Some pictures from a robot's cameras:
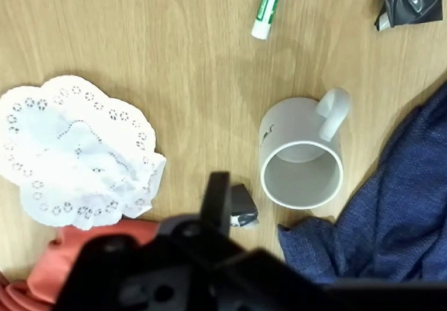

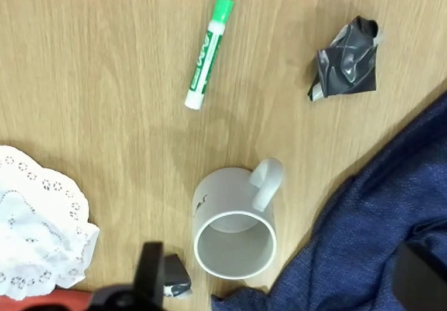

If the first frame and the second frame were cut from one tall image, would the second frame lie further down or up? Up
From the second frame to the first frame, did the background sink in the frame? No
